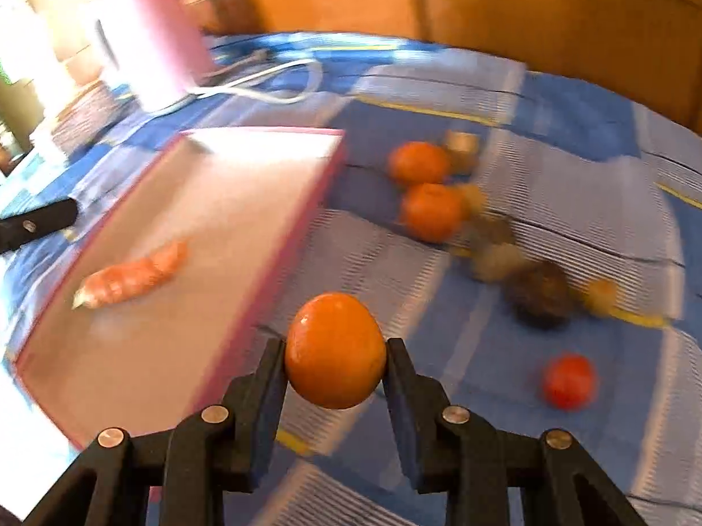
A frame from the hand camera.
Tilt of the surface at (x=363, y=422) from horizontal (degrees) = 0
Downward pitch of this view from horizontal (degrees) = 52
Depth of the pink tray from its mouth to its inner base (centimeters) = 2.7
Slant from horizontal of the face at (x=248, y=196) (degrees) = 1
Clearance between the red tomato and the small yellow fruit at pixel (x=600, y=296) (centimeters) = 3.5
